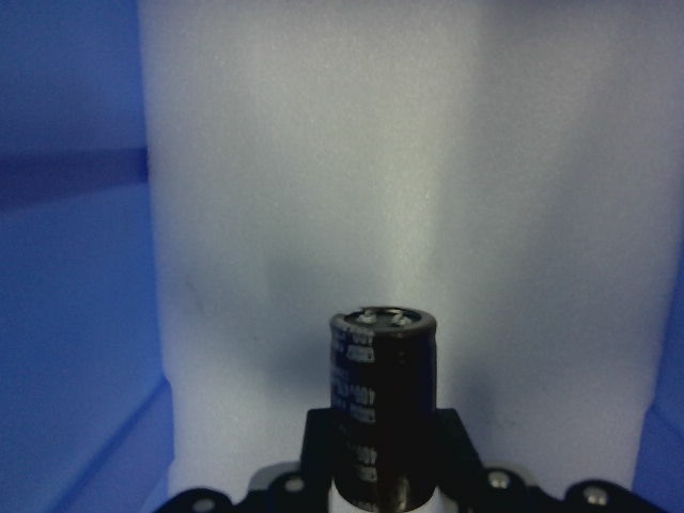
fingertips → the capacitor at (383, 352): 4.8 cm.
